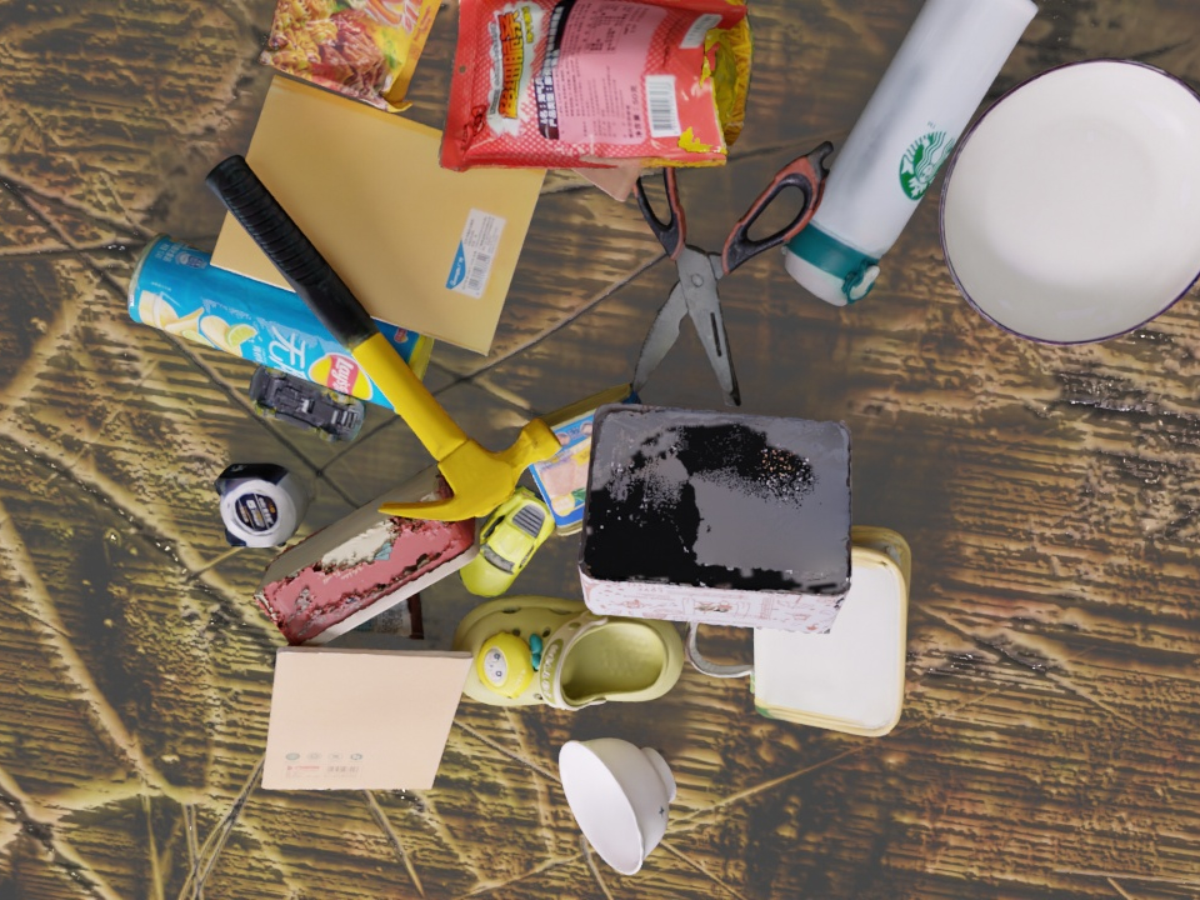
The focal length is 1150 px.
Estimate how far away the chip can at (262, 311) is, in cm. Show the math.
Edges: (136, 263), (423, 374)
Real size parallel to the image plane ≈ 22.7 cm
Apparent size = √((423 - 136)² + (374 - 263)²) = 308 px
Distance = focal length × real size / apparent size = 1150 × 22.7 / 308 = 84.8 cm
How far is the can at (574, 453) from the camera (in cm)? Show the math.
Edges: (624, 384), (556, 533)
Real size parallel to the image plane ≈ 12.5 cm
Apparent size = √((624 - 556)² + (533 - 384)²) = 164 px
Distance = focal length × real size / apparent size = 1150 × 12.5 / 164 = 87.7 cm
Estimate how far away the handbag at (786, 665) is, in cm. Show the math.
Edges: (687, 632), (906, 632)
Real size parallel to the image plane ≈ 17.5 cm
Apparent size = 906 - 687 = 219 px
Distance = focal length × real size / apparent size = 1150 × 17.5 / 219 = 91.9 cm
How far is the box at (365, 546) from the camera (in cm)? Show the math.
Edges: (279, 631), (473, 520)
Real size parallel to the image plane ≈ 17.3 cm
Apparent size = √((473 - 279)² + (631 - 520)²) = 224 px
Distance = focal length × real size / apparent size = 1150 × 17.3 / 224 = 88.8 cm
